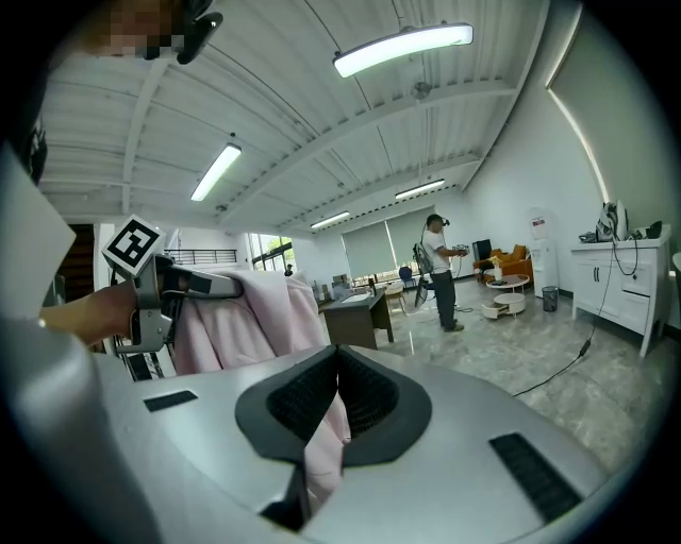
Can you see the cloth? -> Yes.
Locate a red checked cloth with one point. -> I can't find the red checked cloth in this picture.
